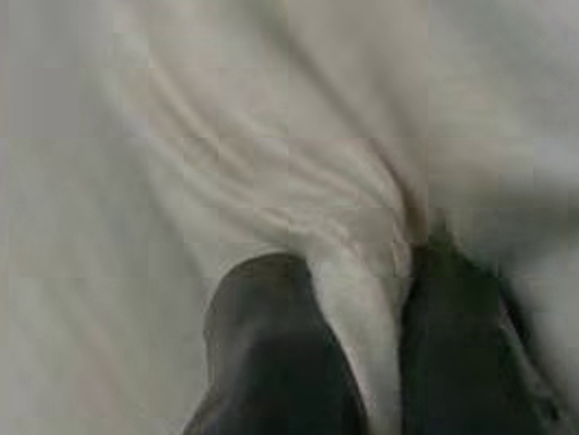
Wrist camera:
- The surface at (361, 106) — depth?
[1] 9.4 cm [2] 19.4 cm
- [1]
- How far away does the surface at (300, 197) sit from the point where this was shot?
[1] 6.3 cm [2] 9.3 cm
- [2]
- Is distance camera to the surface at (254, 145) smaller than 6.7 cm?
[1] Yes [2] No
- [2]
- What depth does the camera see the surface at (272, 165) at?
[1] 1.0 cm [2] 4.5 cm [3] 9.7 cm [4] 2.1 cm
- [3]
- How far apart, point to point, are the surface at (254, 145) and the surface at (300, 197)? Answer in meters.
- 0.010 m.
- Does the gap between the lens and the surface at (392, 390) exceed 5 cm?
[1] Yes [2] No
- [1]
